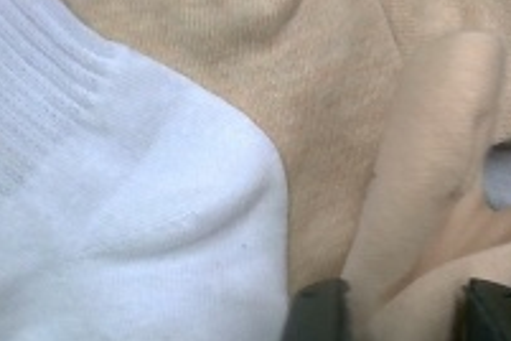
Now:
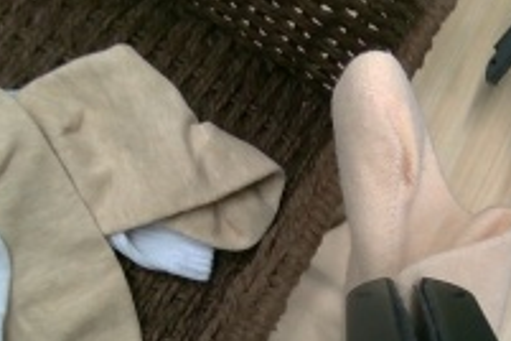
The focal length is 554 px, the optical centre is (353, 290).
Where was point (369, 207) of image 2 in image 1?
moved
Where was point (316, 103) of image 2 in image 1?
out of view
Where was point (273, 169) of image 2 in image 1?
out of view
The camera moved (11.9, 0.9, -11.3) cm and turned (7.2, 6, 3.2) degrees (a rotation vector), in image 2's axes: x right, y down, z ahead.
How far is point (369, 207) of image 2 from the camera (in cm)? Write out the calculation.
Same point in image 1: it moved, so can't triangulate
Estimated depth: about 13.6 cm
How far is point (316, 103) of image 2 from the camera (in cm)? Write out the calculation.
Same point in image 1: out of view, so can't triangulate
Estimated depth: about 31.3 cm
